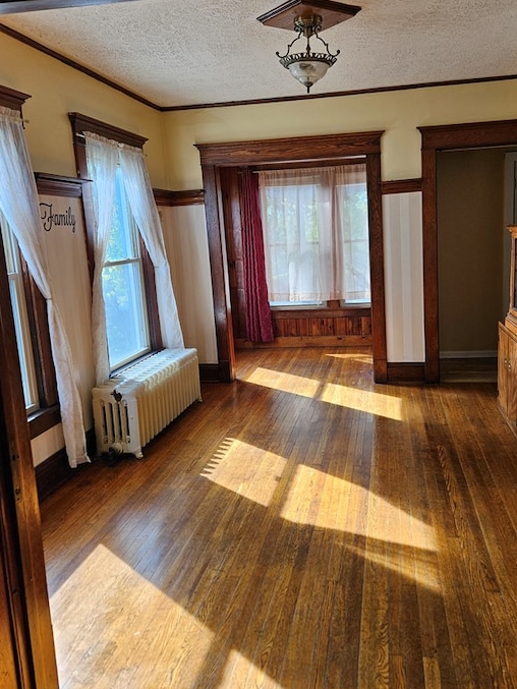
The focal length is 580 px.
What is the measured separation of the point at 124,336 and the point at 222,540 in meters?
2.50

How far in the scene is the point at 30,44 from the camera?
362 centimetres

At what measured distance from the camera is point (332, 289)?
7579mm

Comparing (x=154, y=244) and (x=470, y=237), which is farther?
(x=470, y=237)

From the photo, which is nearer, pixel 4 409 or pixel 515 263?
pixel 4 409

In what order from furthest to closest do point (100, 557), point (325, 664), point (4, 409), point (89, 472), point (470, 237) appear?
point (470, 237)
point (89, 472)
point (100, 557)
point (325, 664)
point (4, 409)

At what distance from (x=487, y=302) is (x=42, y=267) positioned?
16.5ft

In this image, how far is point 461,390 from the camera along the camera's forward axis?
220 inches

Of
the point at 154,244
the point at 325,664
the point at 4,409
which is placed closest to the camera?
the point at 4,409

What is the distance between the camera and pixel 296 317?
25.6 ft

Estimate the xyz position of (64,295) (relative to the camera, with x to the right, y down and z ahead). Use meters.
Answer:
(-1.33, -0.34, 4.03)

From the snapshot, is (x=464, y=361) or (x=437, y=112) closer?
(x=437, y=112)

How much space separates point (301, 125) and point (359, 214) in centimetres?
192

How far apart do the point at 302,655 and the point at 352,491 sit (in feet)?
4.82

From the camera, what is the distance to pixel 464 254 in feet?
21.7

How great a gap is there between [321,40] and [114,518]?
3.31 m

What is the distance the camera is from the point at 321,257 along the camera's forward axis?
7511mm

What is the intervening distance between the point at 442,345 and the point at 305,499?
13.0 ft

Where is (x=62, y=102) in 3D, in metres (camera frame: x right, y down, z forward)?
(-1.36, -1.69, 4.03)

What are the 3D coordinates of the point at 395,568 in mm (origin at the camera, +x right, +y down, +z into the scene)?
(657, 1070, 2797)

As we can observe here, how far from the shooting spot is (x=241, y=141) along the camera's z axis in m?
5.78

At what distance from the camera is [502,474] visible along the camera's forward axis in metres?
3.73

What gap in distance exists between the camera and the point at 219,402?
568 centimetres
